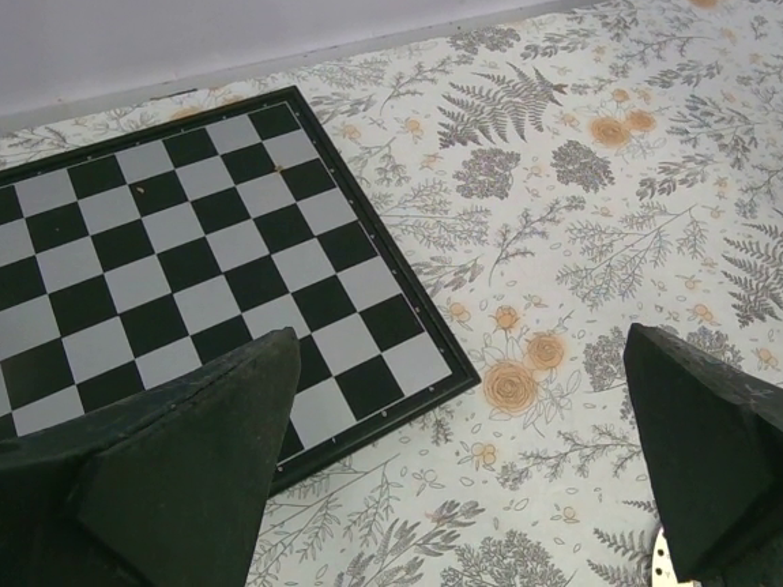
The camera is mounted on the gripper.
How far ahead of your fingertips is the chequered board at (94,267), counting only the way the gripper faces? Use a full sentence.
The along-axis distance from the fingertips to the chequered board at (94,267) works out to 17.8 cm.
Sideways, where's the chequered board at (94,267) compared to the fingertips? Use a full sentence.
The lateral shift required before the jaws line up with the chequered board at (94,267) is 26.0 cm left.
